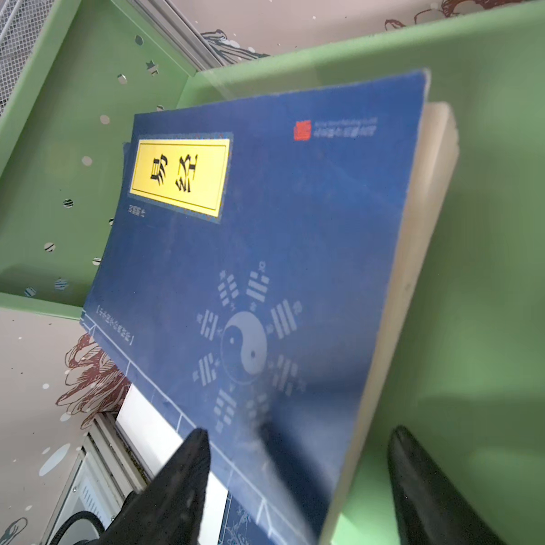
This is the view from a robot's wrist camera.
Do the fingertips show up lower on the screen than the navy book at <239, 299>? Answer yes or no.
Yes.
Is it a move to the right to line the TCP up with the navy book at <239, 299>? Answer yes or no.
No.
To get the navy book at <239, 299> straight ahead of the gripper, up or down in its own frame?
Move up.
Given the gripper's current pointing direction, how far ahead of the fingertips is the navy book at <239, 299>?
3.7 cm in the pointing direction.
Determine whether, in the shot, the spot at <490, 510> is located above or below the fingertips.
The spot at <490, 510> appears below the fingertips in the shot.
